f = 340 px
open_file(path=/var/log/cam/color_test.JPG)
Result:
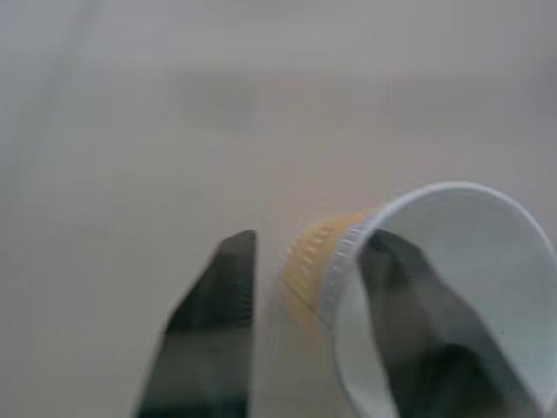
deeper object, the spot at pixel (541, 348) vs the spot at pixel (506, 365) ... The spot at pixel (541, 348)
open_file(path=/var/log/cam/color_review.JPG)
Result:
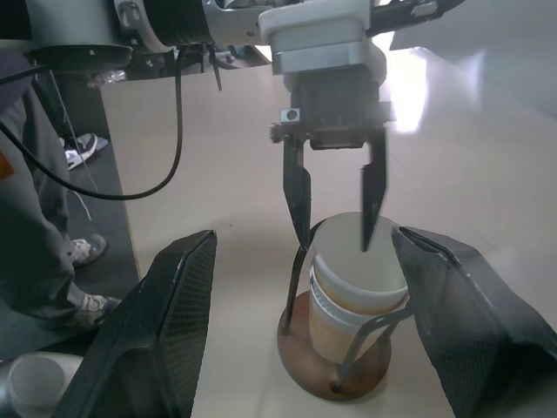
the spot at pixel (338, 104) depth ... 17.8 cm
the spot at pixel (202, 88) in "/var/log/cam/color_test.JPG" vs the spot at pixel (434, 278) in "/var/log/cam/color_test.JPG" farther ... The spot at pixel (202, 88) in "/var/log/cam/color_test.JPG"
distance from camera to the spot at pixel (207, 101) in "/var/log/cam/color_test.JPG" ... 14.2 cm
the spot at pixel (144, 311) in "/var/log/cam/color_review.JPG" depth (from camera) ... 6.4 cm
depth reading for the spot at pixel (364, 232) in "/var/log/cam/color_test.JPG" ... 8.7 cm
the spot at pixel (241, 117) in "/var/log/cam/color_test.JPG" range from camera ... 14.4 cm
